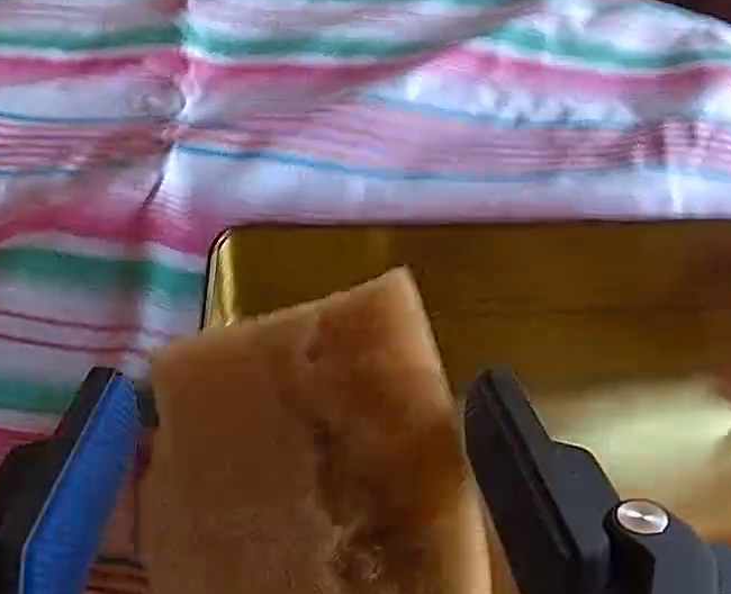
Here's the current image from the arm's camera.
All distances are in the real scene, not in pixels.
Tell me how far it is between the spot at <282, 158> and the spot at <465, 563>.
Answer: 176mm
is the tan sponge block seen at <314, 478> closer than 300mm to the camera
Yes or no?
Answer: Yes
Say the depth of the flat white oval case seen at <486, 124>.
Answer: Not visible
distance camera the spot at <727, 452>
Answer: 220mm
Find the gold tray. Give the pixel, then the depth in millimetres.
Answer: <539, 242>, 203mm
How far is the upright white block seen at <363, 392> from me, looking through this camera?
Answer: No upright white block in view
